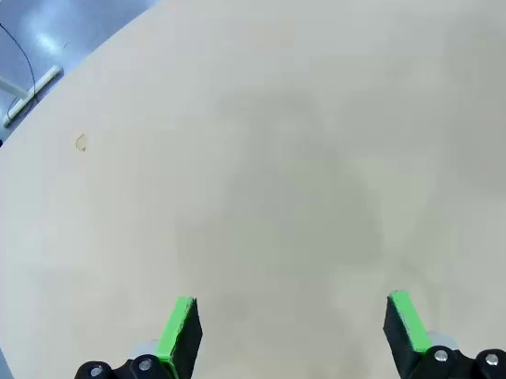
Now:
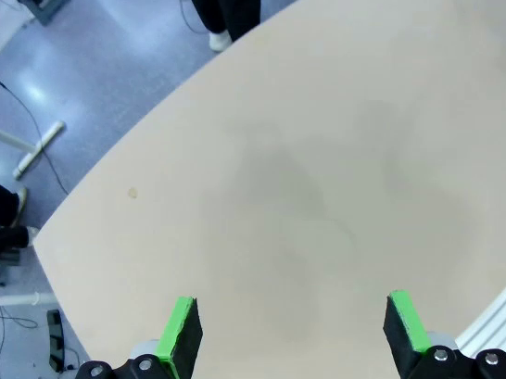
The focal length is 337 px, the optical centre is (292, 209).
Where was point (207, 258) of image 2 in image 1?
[184, 269]
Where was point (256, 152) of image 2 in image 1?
[293, 89]
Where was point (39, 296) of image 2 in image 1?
hidden
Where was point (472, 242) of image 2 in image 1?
out of view
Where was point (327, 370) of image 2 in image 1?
out of view
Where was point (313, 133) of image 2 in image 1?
[396, 72]
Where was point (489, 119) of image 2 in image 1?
out of view
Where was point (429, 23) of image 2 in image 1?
out of view
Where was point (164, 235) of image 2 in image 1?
[118, 218]
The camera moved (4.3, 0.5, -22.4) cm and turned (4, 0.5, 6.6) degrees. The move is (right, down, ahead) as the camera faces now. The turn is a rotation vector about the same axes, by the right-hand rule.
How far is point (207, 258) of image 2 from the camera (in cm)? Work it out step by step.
In image 1: (184, 269)
Lens distortion: small
With the camera's turn undone = (184, 269) rotated by (-4, -0.5, -6.6) degrees = (188, 306)
Disparity in y = 306 - 258 = 48 px
Pixels from centre = 306 - 209 = 97 px
Depth = (focal length * move down - pixels from centre * move ahead) / disparity = (337 * 0.5 - 97 * (-22.4)) / 48 = (168.5 - (-2172.8)) / 48 = 2341.3 / 48 = 48.8 cm
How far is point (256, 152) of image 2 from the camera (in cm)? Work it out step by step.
In image 1: (293, 89)
Lens distortion: too large to triangulate
Depth by eye ~ 50.2 cm
